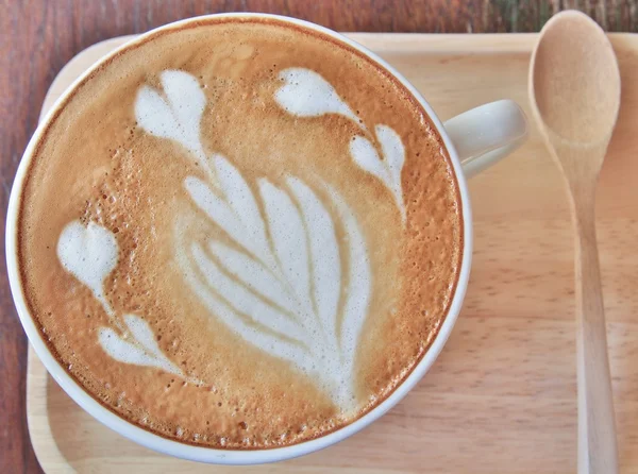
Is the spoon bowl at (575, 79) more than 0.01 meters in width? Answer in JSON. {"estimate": true}
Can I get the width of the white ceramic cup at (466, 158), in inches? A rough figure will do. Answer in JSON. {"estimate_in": 4}
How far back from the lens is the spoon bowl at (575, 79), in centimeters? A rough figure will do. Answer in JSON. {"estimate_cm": 27}
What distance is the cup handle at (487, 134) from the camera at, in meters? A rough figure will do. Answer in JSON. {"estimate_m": 0.24}
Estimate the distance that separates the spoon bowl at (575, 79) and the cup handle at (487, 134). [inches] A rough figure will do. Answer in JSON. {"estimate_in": 2}
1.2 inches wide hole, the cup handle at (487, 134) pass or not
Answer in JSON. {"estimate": true}
